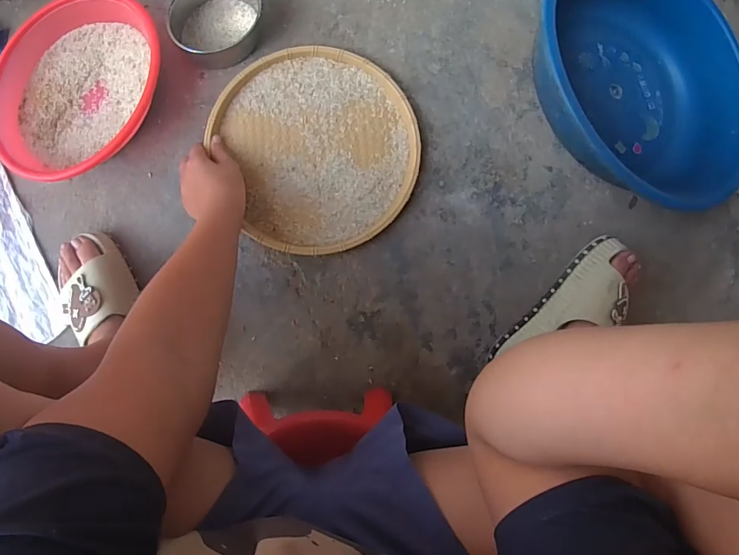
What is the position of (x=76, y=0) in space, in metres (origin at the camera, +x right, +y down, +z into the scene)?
(-0.391, -0.366, 0.464)

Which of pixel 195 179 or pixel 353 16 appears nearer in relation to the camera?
pixel 195 179

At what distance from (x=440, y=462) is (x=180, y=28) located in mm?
603

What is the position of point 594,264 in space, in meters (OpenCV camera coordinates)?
(0.291, -0.016, 0.571)

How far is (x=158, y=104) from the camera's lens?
563 millimetres

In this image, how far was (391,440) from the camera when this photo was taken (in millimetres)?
402

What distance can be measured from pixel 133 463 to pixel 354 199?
0.441m

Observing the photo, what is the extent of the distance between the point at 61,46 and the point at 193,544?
2.131ft

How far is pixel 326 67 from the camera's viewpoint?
57.8 centimetres

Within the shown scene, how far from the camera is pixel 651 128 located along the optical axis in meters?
0.653

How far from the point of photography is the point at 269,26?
0.581 meters

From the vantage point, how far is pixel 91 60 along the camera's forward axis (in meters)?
0.530

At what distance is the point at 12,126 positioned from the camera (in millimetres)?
486

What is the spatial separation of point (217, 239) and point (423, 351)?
0.323m

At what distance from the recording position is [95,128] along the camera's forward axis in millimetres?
538

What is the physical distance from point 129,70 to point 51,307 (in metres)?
0.332

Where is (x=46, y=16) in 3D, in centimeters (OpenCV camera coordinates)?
(-43.4, -34.7, 45.6)

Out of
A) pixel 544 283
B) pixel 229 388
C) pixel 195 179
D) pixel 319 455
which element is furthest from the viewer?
pixel 544 283

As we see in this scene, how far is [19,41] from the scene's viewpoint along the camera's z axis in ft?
1.475

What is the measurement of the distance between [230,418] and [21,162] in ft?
1.430

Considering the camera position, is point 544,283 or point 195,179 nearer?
point 195,179

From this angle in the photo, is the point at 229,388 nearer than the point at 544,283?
Yes

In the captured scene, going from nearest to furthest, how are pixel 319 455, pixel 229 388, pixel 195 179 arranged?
pixel 319 455, pixel 195 179, pixel 229 388
